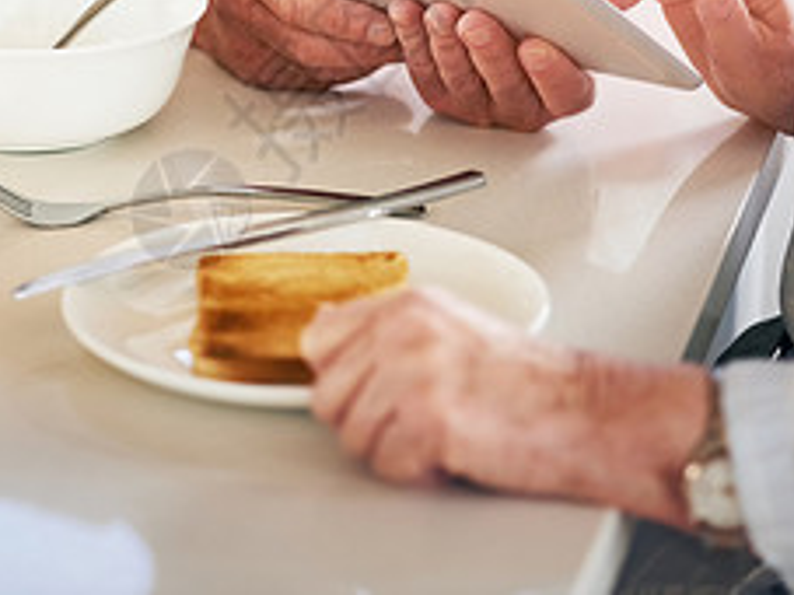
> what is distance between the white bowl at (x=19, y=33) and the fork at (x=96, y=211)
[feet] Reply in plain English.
The straight-line distance between the white bowl at (x=19, y=33) and the fork at (x=96, y=211) is 0.6 feet.
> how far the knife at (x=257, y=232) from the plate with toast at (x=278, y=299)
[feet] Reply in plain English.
A straight line from the knife at (x=257, y=232) to the plate with toast at (x=278, y=299) would be 0.3 feet long.
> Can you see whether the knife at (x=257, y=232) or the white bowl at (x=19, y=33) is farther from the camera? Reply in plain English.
As for the knife at (x=257, y=232) and the white bowl at (x=19, y=33), the farther away is the white bowl.
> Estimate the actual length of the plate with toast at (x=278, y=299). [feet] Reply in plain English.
Tip to tip, the plate with toast at (x=278, y=299) measures about 0.6 feet.
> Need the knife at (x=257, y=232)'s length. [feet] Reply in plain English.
The true length of the knife at (x=257, y=232), not its pixel size, is 0.7 feet.
